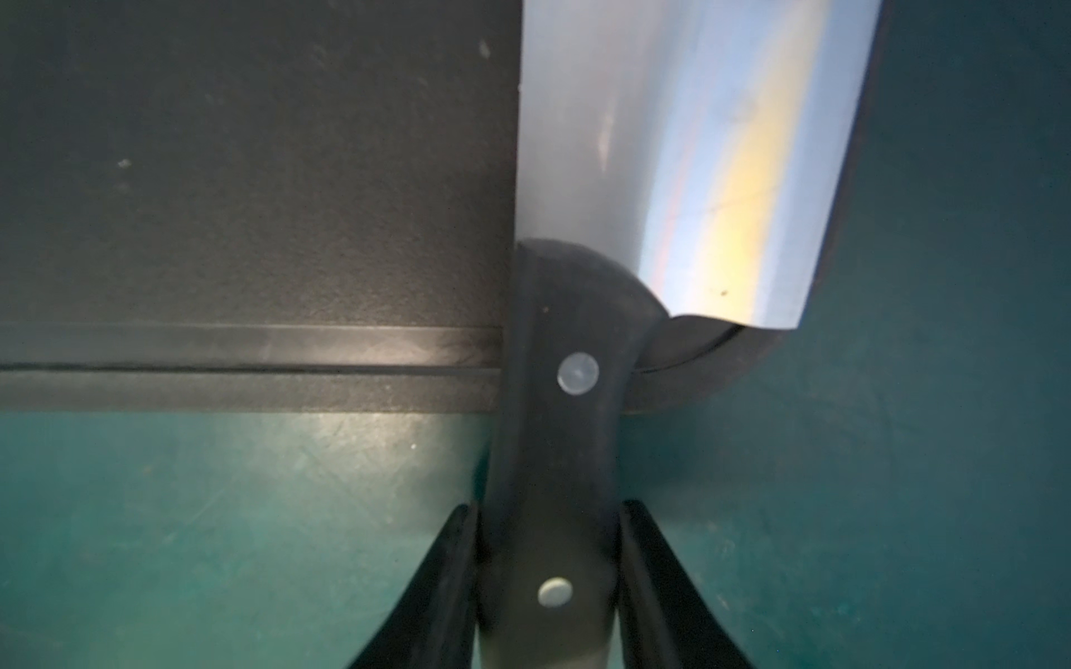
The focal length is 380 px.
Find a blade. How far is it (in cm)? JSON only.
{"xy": [689, 103], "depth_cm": 6.7}
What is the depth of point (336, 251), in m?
0.081
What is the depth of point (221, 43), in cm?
7.1
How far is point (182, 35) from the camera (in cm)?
7.0
